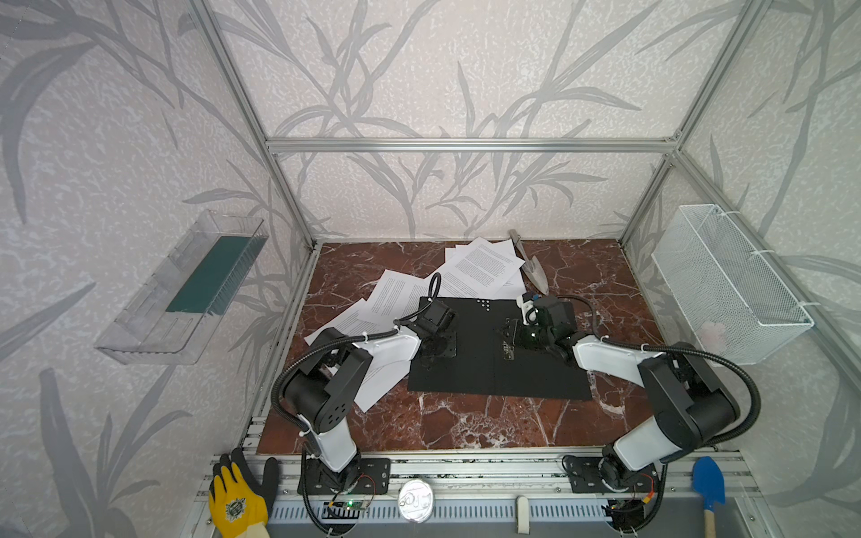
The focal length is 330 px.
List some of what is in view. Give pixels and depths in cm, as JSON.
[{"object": "round metal can lid", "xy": [415, 498], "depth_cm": 68.1}, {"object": "metal garden trowel", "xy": [531, 265], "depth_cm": 116.1}, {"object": "blue shovel wooden handle", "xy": [707, 475], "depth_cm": 76.6}]
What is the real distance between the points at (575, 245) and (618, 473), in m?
0.772
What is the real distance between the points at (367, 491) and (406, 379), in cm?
26.3
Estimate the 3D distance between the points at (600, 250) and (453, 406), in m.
0.777
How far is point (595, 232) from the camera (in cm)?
127.1
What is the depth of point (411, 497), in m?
0.681
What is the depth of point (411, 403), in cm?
86.4
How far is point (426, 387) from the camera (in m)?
0.891
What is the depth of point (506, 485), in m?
0.745
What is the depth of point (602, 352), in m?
0.602
